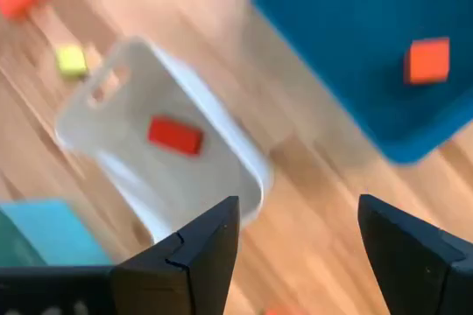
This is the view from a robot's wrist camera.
Keeping the orange block located at column 426, row 65 where it is, which way must the red block located at column 179, row 136 be moved to reach it, right or left?
right
in this photo, which way does the red block located at column 179, row 136 have to slide to end up at the blue bin located at column 350, row 35: right or left?
right
To reach the orange block located at column 426, row 65 in this image, which way should the red block located at column 179, row 136 go vertically?
up
which way vertically in the image should the gripper go to back away from the blue bin located at column 350, row 35, down or up?
down
